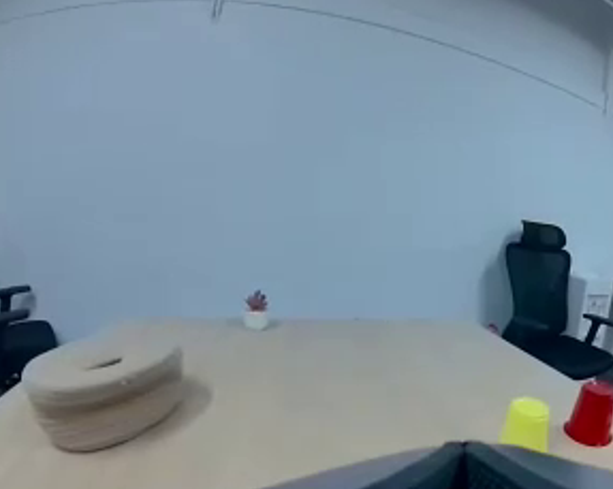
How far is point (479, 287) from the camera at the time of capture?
1.71 m

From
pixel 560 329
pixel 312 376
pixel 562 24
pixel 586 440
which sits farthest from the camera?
pixel 562 24

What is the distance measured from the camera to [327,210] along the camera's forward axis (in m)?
1.70

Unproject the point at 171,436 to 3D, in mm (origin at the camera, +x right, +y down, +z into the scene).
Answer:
(-185, 226, 387)

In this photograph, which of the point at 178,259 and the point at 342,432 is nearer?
the point at 342,432

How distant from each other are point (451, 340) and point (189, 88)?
5.570 ft

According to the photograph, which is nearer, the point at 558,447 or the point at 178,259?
the point at 558,447

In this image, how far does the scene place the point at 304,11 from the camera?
1649mm

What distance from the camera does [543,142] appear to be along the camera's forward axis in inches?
64.22

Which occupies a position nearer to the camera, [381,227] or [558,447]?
[558,447]

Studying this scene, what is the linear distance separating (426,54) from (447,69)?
0.15 metres

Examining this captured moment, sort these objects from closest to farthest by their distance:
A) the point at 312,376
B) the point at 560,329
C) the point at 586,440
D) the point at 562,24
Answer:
1. the point at 586,440
2. the point at 312,376
3. the point at 560,329
4. the point at 562,24

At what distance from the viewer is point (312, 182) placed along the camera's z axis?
168.9 cm

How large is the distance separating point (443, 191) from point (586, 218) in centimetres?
113.5

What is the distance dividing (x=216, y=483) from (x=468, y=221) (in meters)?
1.75

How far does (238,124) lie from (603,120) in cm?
239.3

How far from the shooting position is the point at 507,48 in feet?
5.29

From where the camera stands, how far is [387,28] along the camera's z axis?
1638mm

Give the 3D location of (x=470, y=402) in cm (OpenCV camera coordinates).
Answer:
(23.7, 24.8, 41.5)

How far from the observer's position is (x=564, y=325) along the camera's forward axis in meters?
1.44

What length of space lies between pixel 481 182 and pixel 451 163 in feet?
0.71

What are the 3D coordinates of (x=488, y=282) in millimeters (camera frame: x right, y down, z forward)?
(1062, 220, 1704)

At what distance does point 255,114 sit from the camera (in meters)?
1.68
